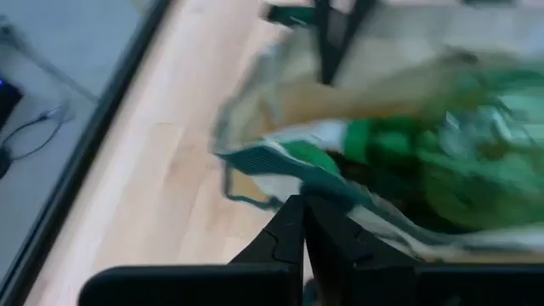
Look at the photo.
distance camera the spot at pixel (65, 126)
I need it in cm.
166.5 centimetres.
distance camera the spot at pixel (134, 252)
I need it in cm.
28.3 centimetres.
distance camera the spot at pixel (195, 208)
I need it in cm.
28.7 centimetres.
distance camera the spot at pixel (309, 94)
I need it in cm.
13.8 centimetres.
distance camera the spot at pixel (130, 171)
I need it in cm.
32.7 centimetres.
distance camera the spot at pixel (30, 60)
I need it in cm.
206.4 centimetres.
